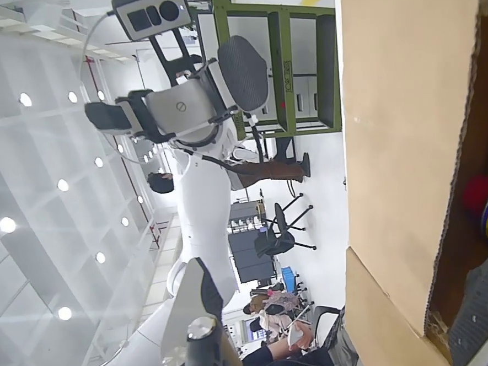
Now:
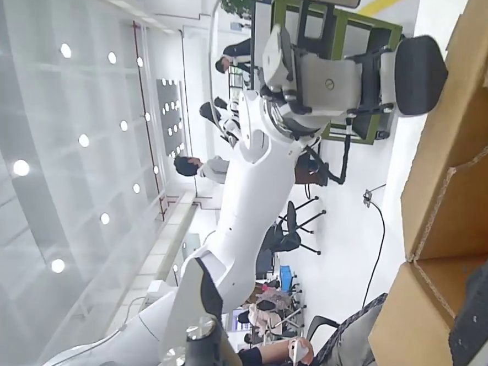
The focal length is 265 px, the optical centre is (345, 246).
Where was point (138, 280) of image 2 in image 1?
[146, 311]
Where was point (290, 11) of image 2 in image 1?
[231, 16]
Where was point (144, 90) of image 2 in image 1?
hidden
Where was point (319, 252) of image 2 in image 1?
[315, 247]
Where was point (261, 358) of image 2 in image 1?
[271, 355]
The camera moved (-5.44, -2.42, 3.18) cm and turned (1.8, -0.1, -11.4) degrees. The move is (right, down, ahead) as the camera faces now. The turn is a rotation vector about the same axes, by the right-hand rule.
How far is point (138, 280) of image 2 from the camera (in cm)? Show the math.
Same point in image 1: (146, 311)
Lens distortion: too large to triangulate
Depth by eye ≈ 529.1 cm
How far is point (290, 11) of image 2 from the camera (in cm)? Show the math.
Same point in image 1: (231, 16)
Lens distortion: too large to triangulate
Depth by eye ≈ 126.4 cm
